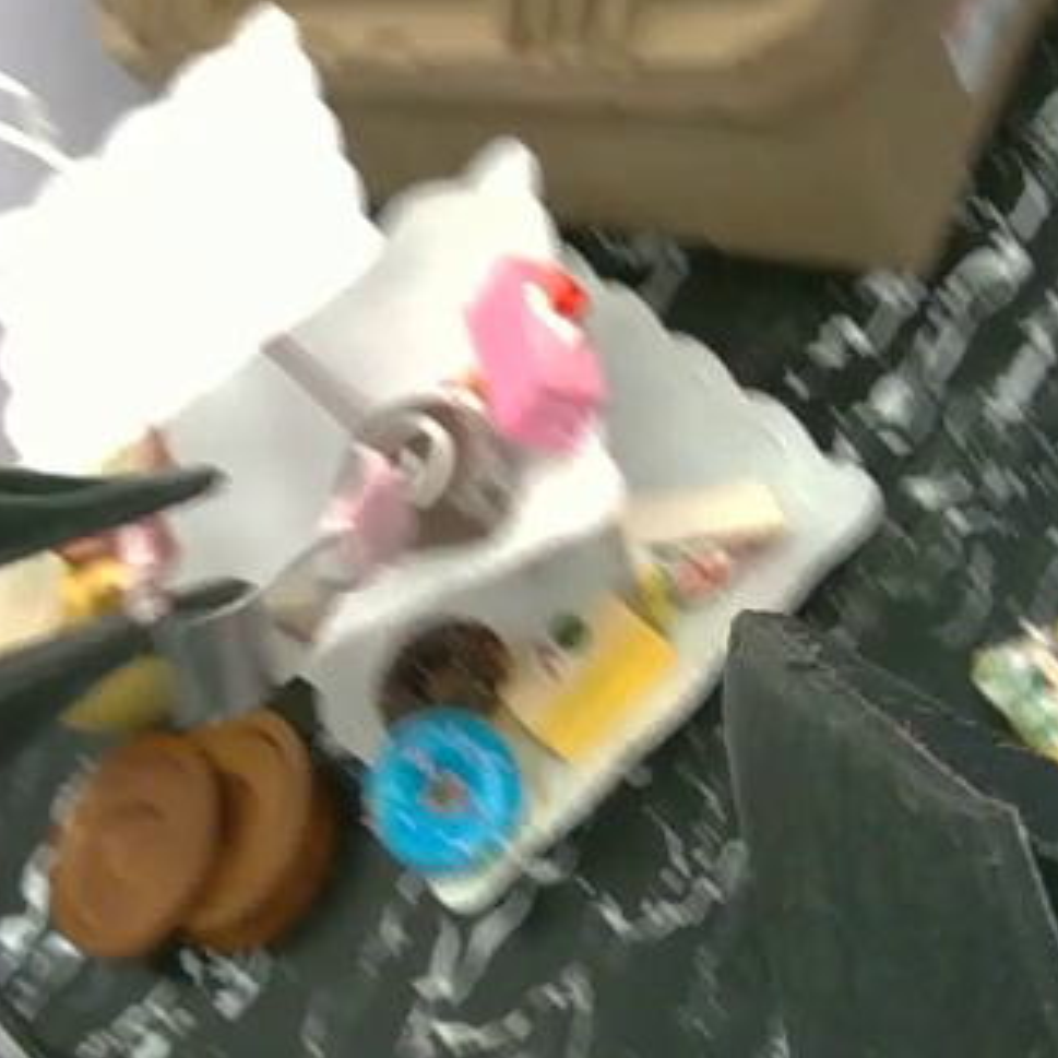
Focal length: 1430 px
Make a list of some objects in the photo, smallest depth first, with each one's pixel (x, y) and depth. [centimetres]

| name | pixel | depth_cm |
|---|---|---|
| pink toy figure | [538, 371] | 49.1 |
| yellow toy block | [617, 660] | 58.3 |
| blue toy donut | [447, 791] | 58.7 |
| brown round coaster | [280, 840] | 64.7 |
| brown round coaster | [139, 846] | 68.5 |

